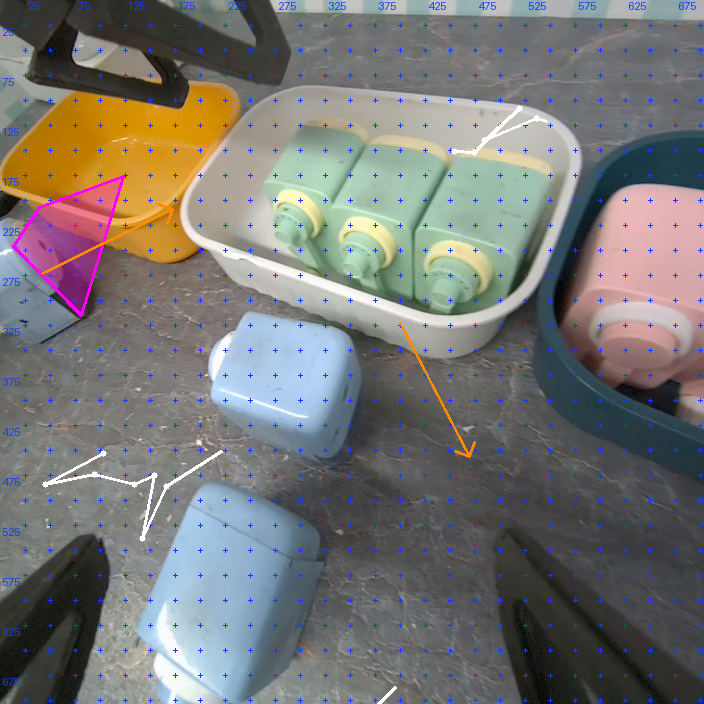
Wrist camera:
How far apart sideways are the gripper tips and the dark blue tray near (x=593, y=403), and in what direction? 13.4 centimeters right.
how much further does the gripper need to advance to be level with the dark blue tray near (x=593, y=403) 8.6 centimeters.
